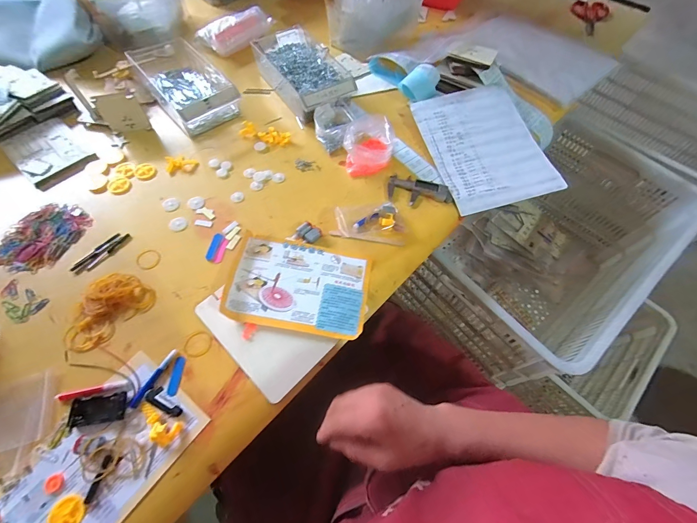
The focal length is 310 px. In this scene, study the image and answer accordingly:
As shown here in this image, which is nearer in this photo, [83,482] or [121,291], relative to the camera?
[83,482]

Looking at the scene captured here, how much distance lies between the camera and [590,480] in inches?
8.98

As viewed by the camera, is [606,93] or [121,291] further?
[606,93]

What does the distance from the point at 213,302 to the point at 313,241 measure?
173 millimetres

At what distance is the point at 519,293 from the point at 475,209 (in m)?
0.513

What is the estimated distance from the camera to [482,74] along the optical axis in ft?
2.162

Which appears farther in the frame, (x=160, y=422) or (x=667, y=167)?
(x=667, y=167)

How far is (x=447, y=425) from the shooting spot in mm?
334

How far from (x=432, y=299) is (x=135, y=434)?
0.587 meters

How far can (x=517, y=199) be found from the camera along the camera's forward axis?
1.808ft

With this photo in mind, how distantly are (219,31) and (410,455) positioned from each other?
0.937m

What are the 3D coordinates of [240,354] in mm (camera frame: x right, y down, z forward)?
(-144, 124, 415)

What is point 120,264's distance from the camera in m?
0.478

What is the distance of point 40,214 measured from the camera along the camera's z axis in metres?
0.519

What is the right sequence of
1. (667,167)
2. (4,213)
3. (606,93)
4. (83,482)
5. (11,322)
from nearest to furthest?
(83,482)
(11,322)
(4,213)
(667,167)
(606,93)

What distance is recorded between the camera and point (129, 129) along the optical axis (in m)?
0.621

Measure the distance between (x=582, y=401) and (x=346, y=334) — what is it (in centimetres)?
75.1

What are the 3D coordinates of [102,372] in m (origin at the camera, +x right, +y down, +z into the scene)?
(-0.315, 0.143, 0.399)

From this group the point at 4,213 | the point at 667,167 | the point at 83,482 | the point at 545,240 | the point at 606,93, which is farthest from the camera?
the point at 606,93

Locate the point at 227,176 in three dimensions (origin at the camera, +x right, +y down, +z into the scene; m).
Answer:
(-0.222, -0.155, 0.571)

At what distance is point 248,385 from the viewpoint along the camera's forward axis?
0.398m

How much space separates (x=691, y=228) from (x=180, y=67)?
1.216 meters

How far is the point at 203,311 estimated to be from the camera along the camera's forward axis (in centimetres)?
43.8
